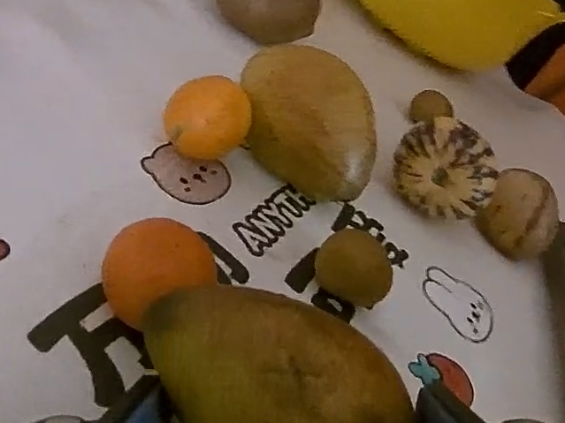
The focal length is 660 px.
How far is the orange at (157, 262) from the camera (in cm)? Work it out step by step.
Real span ≈ 3.2 cm
Opposite edges: (104, 296), (199, 237)
Span in pixels = sqrt((199 - 104)^2 + (296 - 237)^2) = 112 px
Distance = focal length * real span / span in pixels = 660 * 3.2 / 112 = 18.9 cm
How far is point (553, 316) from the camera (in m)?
0.330
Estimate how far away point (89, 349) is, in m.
0.172
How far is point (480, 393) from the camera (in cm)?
25.1
